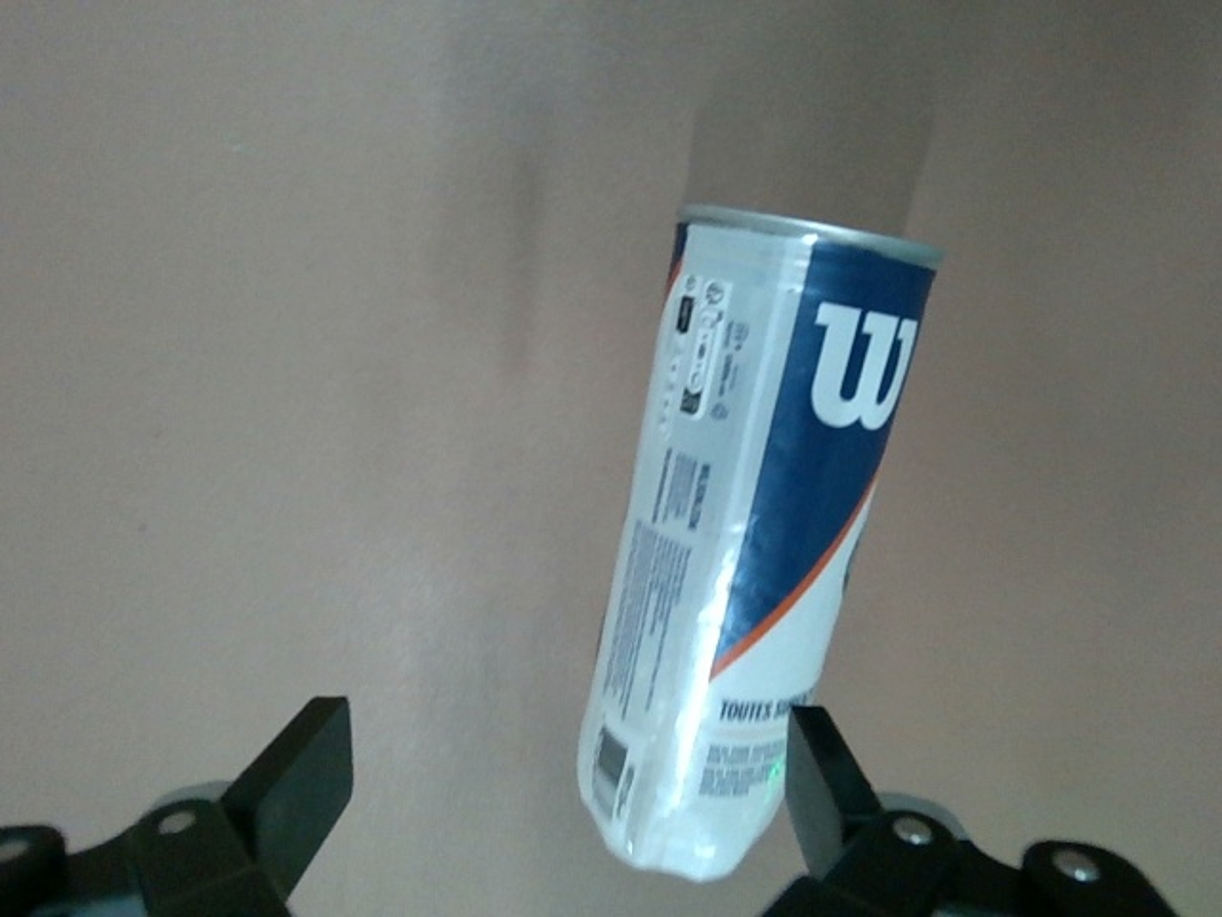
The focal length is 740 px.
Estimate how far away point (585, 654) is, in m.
0.29
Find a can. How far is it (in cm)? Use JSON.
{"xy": [791, 316], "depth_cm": 18.7}
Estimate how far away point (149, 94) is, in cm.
22.4
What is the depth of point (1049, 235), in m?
0.26
